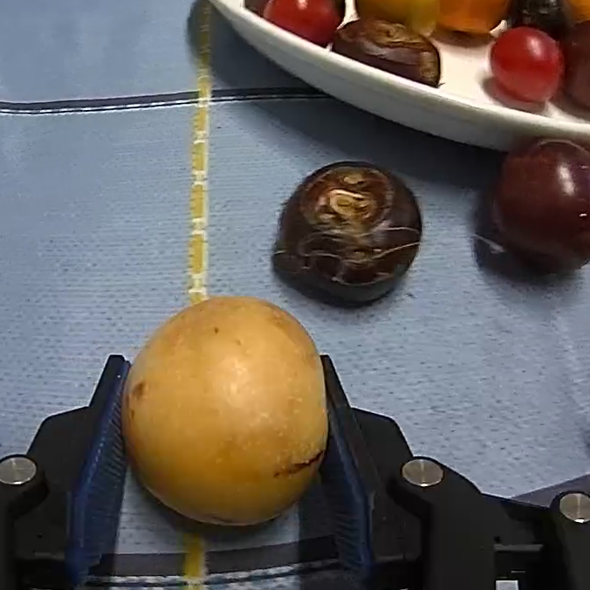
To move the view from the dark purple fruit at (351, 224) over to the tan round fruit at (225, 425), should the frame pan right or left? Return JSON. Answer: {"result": "left"}
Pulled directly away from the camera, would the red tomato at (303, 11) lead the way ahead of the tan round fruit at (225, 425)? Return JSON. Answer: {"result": "yes"}
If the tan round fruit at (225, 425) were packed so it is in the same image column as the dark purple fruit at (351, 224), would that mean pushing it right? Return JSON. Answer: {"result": "yes"}
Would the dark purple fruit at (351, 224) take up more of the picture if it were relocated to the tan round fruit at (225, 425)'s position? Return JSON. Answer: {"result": "yes"}
